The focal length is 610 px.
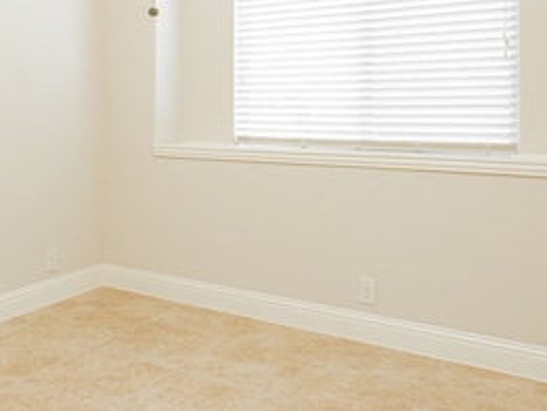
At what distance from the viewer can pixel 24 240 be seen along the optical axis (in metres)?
3.23

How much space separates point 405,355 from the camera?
3.10 meters

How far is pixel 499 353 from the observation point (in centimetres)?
297

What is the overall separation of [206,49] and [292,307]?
5.29ft

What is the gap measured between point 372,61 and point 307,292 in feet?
4.11

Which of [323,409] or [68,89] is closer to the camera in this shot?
[323,409]

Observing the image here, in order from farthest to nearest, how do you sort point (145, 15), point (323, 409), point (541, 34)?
point (145, 15) → point (541, 34) → point (323, 409)

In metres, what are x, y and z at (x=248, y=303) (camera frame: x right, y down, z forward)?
(-0.16, 0.51, 3.47)

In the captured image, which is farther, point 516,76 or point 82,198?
point 82,198

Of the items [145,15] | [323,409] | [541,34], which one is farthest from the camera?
[145,15]

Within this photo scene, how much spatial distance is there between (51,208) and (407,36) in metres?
2.17

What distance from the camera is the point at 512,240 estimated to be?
2881 millimetres

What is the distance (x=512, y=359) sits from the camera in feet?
9.67

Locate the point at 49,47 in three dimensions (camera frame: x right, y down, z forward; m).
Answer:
(-1.29, -0.90, 3.24)

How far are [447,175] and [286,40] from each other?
1189 millimetres

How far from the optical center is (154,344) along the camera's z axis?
299 cm

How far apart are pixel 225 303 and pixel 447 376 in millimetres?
1185

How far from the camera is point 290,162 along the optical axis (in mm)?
3281

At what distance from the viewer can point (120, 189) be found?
149 inches

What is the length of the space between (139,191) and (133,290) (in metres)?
0.61

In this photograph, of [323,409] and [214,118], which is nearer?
[323,409]

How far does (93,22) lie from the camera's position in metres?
3.57

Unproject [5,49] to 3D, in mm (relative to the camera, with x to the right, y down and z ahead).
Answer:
(-1416, -816, 2943)
